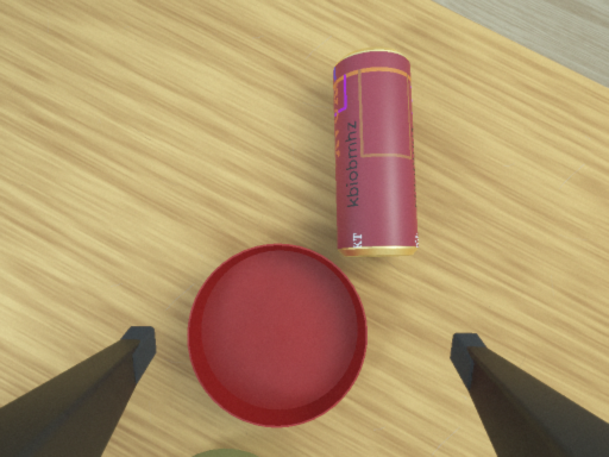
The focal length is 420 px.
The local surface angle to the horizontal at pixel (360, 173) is 29 degrees.
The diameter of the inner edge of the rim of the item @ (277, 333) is 11.6 cm.
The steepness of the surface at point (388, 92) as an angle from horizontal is 13 degrees.
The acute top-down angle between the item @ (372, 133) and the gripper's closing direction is 88 degrees.
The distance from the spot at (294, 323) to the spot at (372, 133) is 14.1 cm.
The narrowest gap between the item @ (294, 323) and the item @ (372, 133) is 0.8 cm.
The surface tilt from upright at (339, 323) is 90 degrees.
